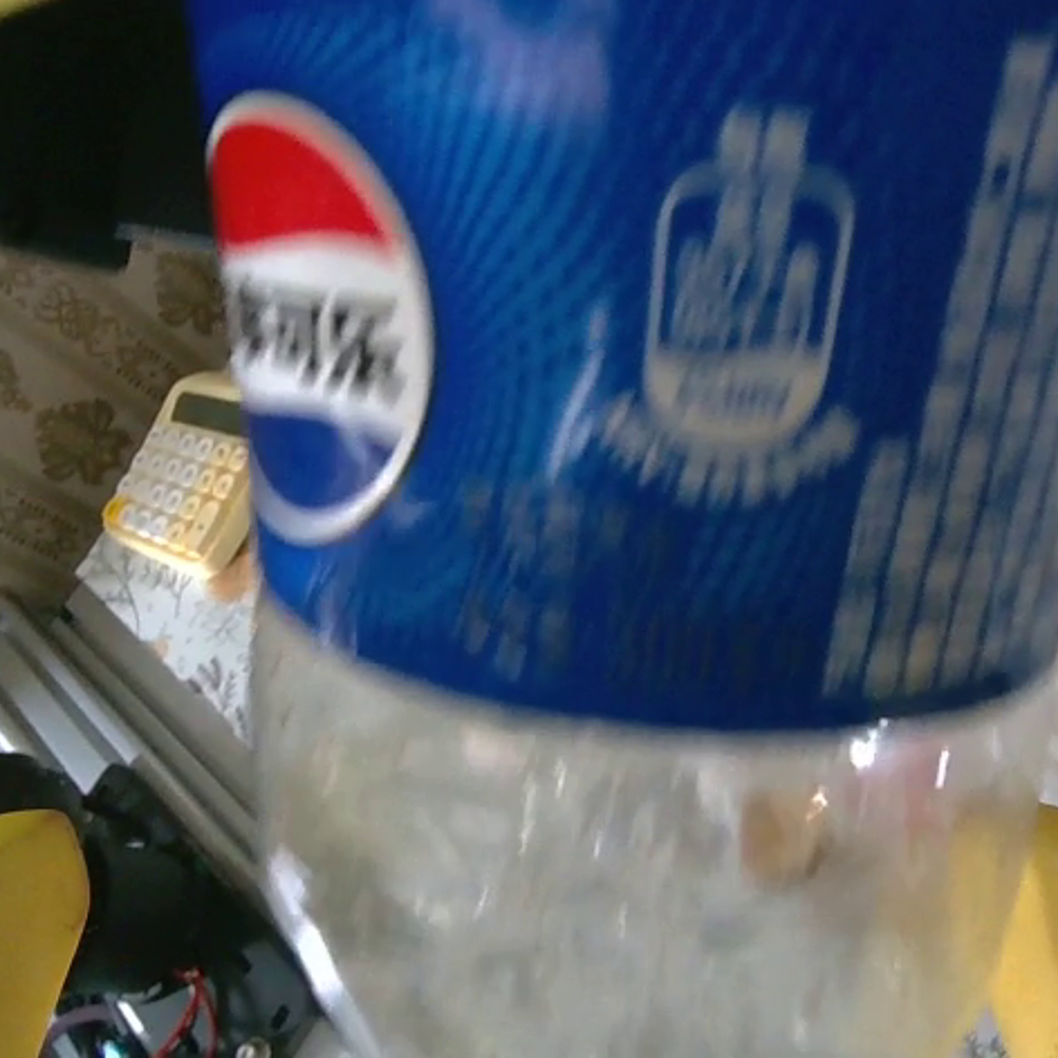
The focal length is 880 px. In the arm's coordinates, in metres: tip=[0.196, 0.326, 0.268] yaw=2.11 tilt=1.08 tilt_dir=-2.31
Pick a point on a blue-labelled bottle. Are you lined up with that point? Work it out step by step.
Blue-labelled bottle: pixel (687, 328)
Where the gripper would land, going straight down: (517, 852)
Gap right in the image ≈ 0.039 m
Gap up in the image ≈ 0.009 m
Image right, in the arm's axes = (cos(yaw), sin(yaw)) = (cos(2.11), sin(2.11)) = (-0.513, 0.858)
Image up, in the arm's axes = (-sin(yaw), cos(yaw)) = (-0.858, -0.513)
Move = gap right × image right + gap up × image up = 0.039 × (-0.513, 0.858) + 0.009 × (-0.858, -0.513) = (-0.028, 0.029) m
Goal = tip + move = (0.196, 0.326) + (-0.028, 0.029) = (0.168, 0.355) m
Distance to move = √((-0.028)² + 0.029²) = 0.040 m
Lined up (within 0.02 m)? 0.040 ≥ 0.02, so no
